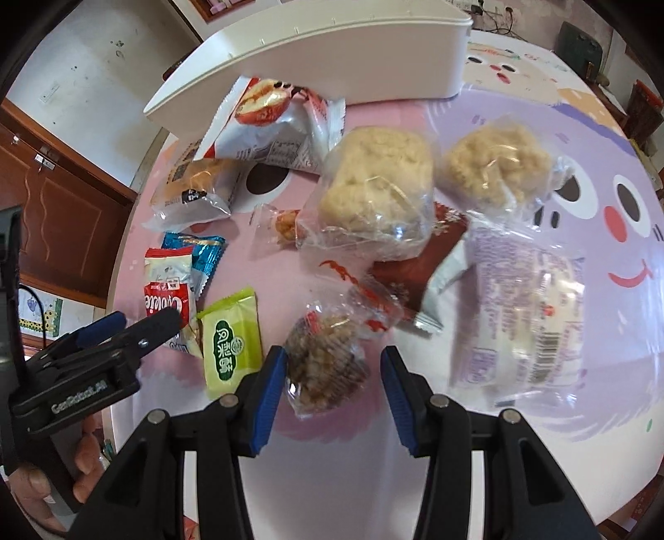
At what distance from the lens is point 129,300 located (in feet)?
0.689

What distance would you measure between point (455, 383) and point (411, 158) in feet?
0.404

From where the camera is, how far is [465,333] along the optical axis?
12.4 centimetres

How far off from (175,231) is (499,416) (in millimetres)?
229

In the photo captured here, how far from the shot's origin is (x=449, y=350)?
0.409ft

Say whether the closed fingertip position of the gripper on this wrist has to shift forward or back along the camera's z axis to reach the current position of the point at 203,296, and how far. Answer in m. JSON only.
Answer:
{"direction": "forward", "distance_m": 0.046}

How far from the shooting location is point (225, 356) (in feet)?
0.455

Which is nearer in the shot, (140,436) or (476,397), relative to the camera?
(140,436)

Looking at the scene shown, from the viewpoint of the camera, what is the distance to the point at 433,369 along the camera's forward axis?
0.408 ft

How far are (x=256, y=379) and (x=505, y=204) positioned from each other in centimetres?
15.6

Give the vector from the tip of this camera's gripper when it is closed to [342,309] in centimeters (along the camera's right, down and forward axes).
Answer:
(0.4, -2.5, -0.7)

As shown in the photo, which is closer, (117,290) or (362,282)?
(362,282)

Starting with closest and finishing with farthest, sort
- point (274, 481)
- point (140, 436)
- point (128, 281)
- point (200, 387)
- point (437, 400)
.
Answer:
point (140, 436) < point (437, 400) < point (274, 481) < point (200, 387) < point (128, 281)

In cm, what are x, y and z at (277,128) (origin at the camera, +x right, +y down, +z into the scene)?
(-3.5, -9.8, 13.4)

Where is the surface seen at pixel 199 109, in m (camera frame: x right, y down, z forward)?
(-0.123, -0.163, 0.168)

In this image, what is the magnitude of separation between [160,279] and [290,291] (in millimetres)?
95

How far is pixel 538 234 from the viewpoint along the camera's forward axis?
4.78 inches

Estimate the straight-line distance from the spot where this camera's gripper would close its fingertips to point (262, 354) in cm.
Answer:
5.0

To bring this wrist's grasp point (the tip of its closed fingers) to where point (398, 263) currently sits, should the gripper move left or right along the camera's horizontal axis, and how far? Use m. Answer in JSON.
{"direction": "right", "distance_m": 0.031}

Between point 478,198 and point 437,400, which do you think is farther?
point 478,198

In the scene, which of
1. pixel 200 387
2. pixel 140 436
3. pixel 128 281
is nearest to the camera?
pixel 140 436

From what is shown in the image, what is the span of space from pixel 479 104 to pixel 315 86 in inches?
5.74

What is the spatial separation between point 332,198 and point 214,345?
0.111 metres

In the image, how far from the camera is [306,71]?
0.474ft

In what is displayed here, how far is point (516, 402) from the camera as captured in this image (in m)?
0.105

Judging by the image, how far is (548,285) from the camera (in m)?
0.082

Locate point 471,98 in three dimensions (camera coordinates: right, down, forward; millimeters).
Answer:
(127, -172, 159)
